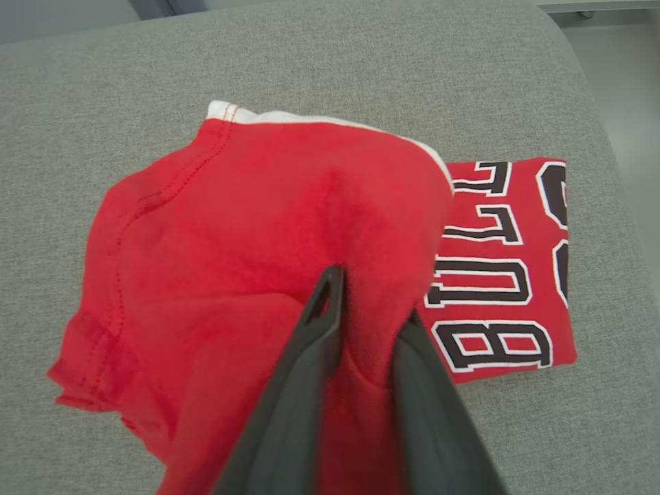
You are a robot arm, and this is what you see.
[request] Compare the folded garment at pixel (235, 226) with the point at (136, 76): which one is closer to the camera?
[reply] folded garment at pixel (235, 226)
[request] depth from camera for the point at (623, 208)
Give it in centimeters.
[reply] 20.6
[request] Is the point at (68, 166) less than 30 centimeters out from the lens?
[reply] yes
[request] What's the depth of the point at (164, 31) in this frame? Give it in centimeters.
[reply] 22.2
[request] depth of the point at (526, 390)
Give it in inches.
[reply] 7.0
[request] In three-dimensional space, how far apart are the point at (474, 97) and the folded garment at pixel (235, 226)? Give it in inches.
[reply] 6.8
